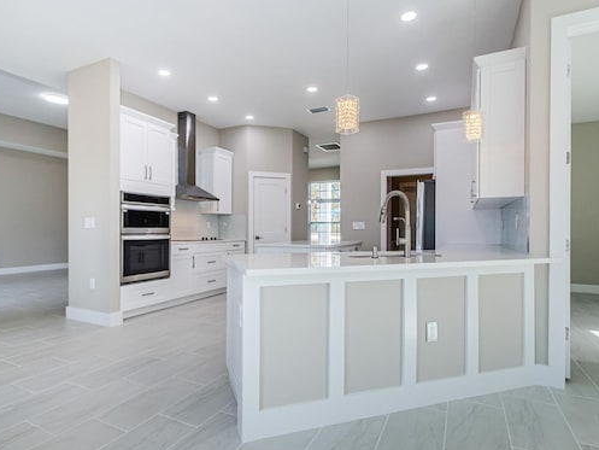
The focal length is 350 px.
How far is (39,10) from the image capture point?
2986 mm

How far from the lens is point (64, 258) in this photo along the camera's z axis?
8611 mm

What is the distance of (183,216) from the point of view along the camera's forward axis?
5836 millimetres

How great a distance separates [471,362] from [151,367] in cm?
225

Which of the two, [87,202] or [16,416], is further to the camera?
[87,202]

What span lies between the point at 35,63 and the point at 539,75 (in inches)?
194

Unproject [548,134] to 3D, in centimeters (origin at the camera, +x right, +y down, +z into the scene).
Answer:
(170, -62, 244)

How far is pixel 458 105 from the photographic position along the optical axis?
18.1 ft

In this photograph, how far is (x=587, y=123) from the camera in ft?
19.2

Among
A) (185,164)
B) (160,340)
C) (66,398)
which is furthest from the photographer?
(185,164)

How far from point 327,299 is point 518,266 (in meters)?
1.37

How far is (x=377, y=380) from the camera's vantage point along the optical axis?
6.42ft

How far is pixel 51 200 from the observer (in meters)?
8.29

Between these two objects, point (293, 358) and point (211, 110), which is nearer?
point (293, 358)

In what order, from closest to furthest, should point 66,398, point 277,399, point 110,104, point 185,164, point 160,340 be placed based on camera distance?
point 277,399 → point 66,398 → point 160,340 → point 110,104 → point 185,164

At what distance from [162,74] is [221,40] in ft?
3.73

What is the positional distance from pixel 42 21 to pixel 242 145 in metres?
3.63

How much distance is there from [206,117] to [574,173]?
243 inches

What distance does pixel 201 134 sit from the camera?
6273 millimetres

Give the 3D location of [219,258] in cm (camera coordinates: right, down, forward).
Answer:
(-130, 55, 567)

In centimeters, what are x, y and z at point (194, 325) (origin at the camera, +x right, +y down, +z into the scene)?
(-116, 110, 381)

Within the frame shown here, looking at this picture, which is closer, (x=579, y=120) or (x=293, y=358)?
(x=293, y=358)

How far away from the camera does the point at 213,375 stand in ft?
8.11
